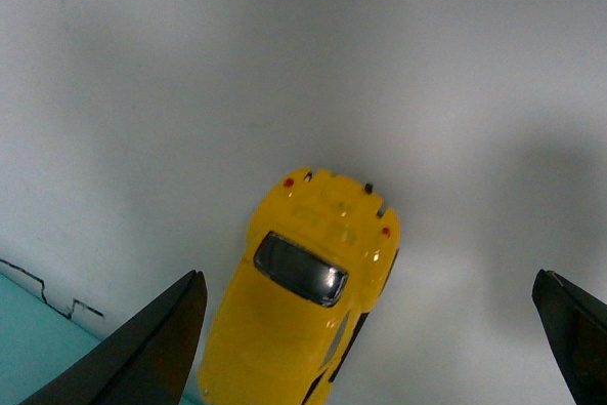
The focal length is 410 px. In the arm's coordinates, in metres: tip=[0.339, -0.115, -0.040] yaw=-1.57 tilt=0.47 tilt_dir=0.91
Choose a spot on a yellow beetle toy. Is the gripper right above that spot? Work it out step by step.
Yellow beetle toy: pixel (302, 316)
Where the gripper would land: (366, 268)
Offset right in the picture ≈ -0.014 m
Offset up in the picture ≈ -0.012 m
Picture right, in the arm's axes = (cos(yaw), sin(yaw)) = (cos(-1.57), sin(-1.57)) = (0.001, -1.000)
Picture up, in the arm's axes = (-sin(yaw), cos(yaw)) = (1.000, 0.001)
Move = offset right × picture right + offset up × picture up = -0.014 × (0.001, -1.000) + (-0.012) × (1.000, 0.001) = (-0.012, 0.014) m
Target = tip + move = (0.339, -0.115) + (-0.012, 0.014) = (0.327, -0.101) m
Length of the move = √((-0.012)² + 0.014²) = 0.018 m
Lined up (within 0.02 m)? 0.018 < 0.02, so yes
